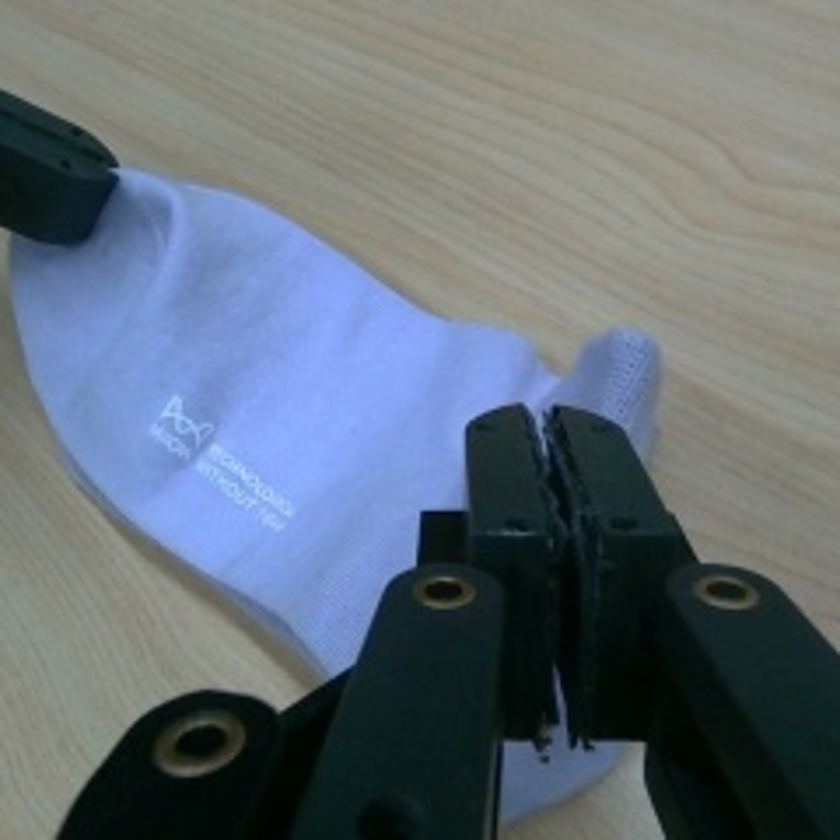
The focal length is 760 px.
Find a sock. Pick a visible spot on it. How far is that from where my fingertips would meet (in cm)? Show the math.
Where the fingertips would meet: pixel (531, 463), depth ~ 11.2 cm
Sock: pixel (264, 397), depth ~ 18.5 cm
Forward = object depth - fingertip depth = 18.5 - 11.2 = 7.3 cm
Right of the fingertips ~ -5.9 cm
Down from the fingertips ~ -1.2 cm
Total distance = sqrt(forward**2 + right**2 + down**2) = sqrt(7.3**2 + (-5.9)**2 + (-1.2)**2) = 9.5 cm
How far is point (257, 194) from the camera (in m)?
0.247
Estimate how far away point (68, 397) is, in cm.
18.9
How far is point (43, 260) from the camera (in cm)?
19.2
